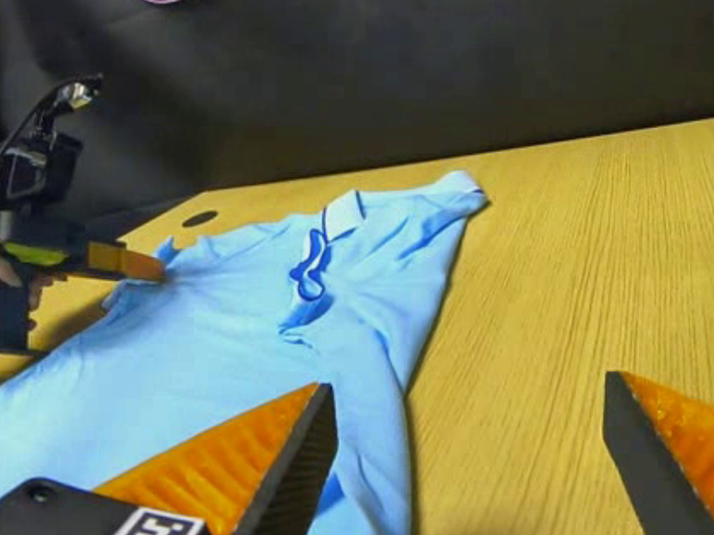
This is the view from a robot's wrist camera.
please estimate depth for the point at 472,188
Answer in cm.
Depth: 50.4 centimetres.
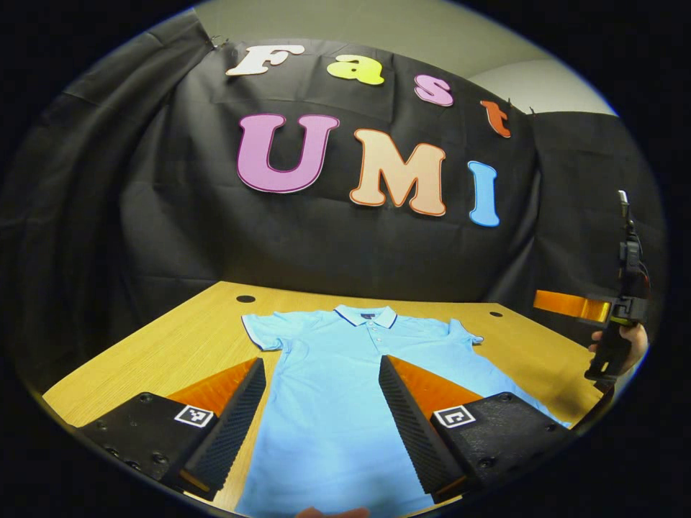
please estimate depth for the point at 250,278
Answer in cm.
Depth: 69.2 centimetres.
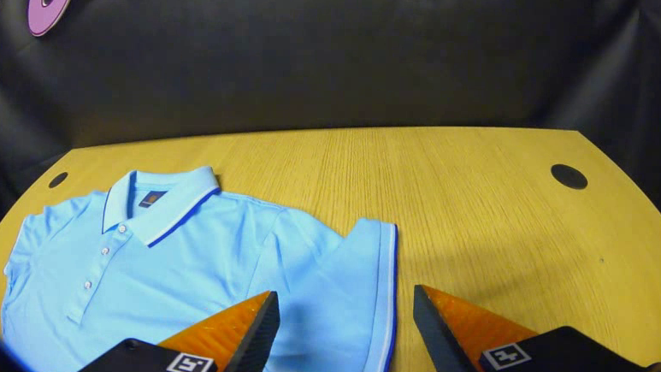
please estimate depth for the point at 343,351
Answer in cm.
Depth: 13.9 centimetres.
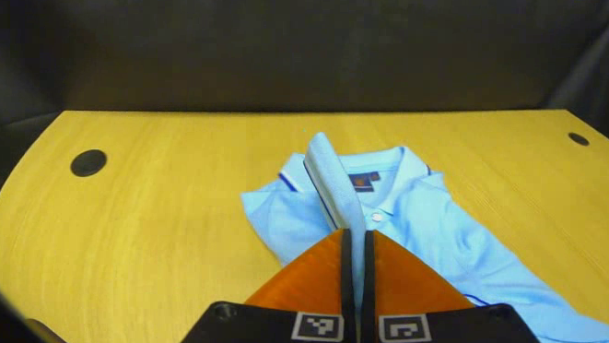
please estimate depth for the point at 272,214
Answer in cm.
Depth: 26.1 centimetres.
